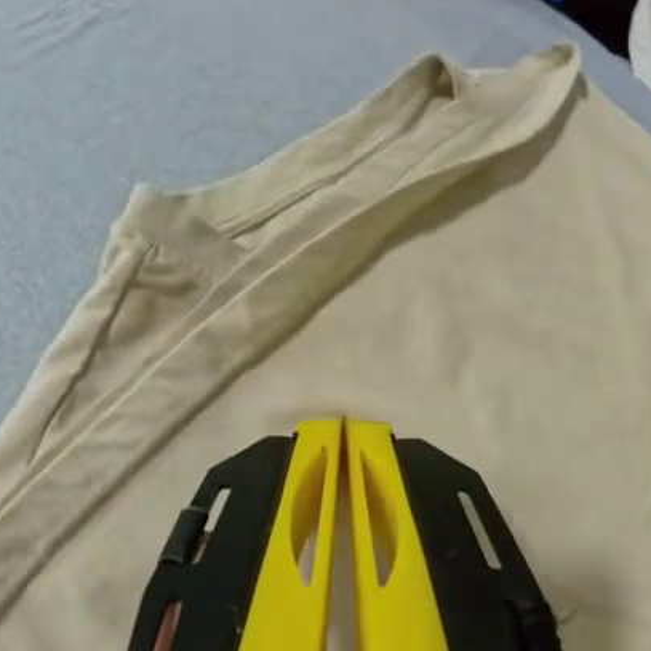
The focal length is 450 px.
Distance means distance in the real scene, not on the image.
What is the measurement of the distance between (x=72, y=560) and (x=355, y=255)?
0.196 metres

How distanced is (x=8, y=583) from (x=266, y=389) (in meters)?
0.140

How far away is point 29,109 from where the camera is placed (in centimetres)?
25.7

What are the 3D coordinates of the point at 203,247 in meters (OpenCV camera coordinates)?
(-0.058, -0.039, 0.214)

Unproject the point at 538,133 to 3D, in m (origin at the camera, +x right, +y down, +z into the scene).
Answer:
(0.168, -0.164, 0.335)

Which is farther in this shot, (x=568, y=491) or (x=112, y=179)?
(x=112, y=179)

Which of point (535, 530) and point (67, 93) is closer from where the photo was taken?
point (535, 530)

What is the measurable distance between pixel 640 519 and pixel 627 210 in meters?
0.247

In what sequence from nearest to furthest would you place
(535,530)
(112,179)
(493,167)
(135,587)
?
(135,587) < (535,530) < (112,179) < (493,167)

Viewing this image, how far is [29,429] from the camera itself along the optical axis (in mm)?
169

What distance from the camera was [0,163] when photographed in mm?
233

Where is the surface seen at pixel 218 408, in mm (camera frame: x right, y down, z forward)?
(-47, 35, 190)

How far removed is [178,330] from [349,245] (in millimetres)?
96

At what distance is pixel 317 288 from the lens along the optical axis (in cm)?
22.6

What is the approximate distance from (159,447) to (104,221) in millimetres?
125

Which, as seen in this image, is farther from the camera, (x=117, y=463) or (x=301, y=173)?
(x=301, y=173)

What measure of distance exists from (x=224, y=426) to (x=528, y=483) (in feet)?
0.491

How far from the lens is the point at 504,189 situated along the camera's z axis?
0.292 metres

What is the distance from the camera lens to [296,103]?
28.8 cm

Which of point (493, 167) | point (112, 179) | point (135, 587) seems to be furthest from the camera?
point (493, 167)

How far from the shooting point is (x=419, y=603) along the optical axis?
6.5cm

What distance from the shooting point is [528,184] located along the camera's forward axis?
30.1 centimetres

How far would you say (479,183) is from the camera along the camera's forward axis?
0.289 metres
